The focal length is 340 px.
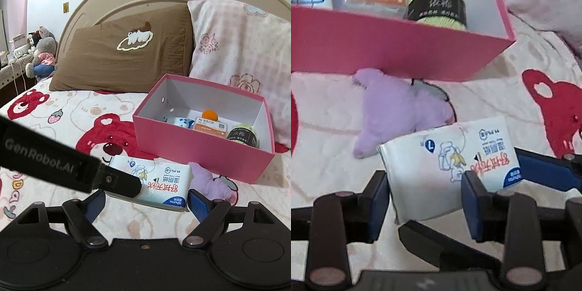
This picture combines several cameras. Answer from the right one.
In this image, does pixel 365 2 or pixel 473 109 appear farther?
pixel 473 109

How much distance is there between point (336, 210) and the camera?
0.10 meters

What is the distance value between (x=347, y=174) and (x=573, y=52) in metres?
0.52

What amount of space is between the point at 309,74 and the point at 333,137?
7.6 centimetres

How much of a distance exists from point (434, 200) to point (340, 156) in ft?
0.62

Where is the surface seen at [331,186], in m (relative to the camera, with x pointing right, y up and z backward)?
(-0.099, -0.041, -0.307)

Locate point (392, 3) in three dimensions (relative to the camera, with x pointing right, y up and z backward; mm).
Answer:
(-54, 175, -387)

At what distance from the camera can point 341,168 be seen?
0.32m

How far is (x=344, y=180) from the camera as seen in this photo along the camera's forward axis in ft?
1.03

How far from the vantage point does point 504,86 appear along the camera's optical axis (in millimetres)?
485

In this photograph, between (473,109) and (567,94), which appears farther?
(567,94)

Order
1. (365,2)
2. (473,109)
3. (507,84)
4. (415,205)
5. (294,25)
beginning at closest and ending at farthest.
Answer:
(415,205) < (294,25) < (365,2) < (473,109) < (507,84)

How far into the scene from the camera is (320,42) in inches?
11.37

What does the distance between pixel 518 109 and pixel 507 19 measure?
0.15 m

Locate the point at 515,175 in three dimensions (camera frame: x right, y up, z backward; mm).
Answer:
(45, -18, -187)

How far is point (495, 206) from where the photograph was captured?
11.3 cm

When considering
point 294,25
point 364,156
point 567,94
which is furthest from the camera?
point 567,94

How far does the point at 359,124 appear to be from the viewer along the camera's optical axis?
0.35 meters

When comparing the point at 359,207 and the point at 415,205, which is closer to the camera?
the point at 359,207

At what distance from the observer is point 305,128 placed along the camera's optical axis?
31.3 centimetres

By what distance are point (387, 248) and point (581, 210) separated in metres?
0.25

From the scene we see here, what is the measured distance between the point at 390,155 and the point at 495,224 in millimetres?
67

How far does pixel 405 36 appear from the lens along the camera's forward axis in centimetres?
31.0
